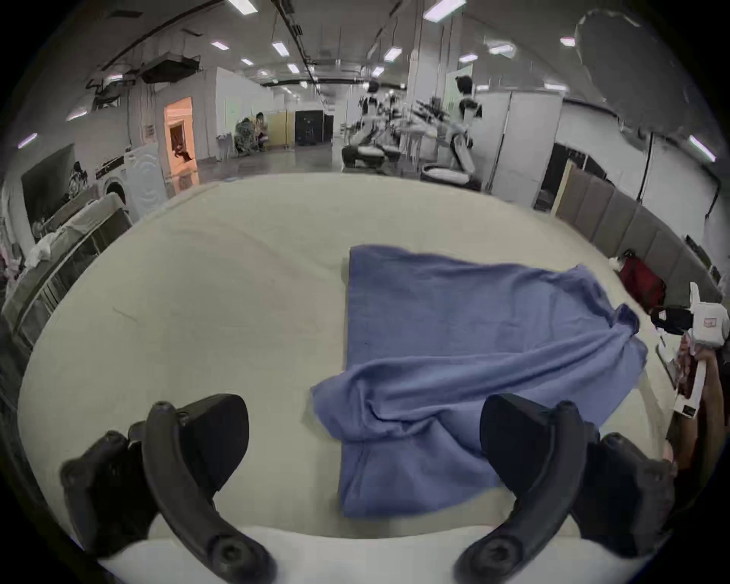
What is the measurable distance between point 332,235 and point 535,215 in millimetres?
1034

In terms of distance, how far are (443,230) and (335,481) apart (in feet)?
1.518

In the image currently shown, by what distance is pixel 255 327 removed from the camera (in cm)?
20.5

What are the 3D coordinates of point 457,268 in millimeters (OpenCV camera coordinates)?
(137, -35, 301)

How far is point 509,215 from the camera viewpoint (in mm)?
663

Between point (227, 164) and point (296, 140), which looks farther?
point (296, 140)

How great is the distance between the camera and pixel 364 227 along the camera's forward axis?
0.405 m

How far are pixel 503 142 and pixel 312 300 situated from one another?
3.647 m

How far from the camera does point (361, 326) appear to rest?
0.721 feet

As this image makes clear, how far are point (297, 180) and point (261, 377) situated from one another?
72.2 centimetres

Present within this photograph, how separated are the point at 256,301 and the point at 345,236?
0.197 meters

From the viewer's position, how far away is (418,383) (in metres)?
0.171

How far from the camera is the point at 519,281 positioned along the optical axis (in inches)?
11.75

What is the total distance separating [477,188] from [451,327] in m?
2.569

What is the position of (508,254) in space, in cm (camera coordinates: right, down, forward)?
(31.1, -8.4, 40.0)

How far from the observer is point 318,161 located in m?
3.786

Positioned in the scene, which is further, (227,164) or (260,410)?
(227,164)

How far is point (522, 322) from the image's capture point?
9.54 inches

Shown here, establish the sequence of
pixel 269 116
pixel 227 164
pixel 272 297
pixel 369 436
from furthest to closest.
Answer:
pixel 269 116, pixel 227 164, pixel 272 297, pixel 369 436

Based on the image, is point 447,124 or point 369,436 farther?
point 447,124

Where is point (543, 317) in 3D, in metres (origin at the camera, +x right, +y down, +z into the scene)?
(0.266, 0.037, 0.251)

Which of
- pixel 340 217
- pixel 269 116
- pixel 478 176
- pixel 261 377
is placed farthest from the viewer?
pixel 269 116

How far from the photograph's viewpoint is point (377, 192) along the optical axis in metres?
0.611
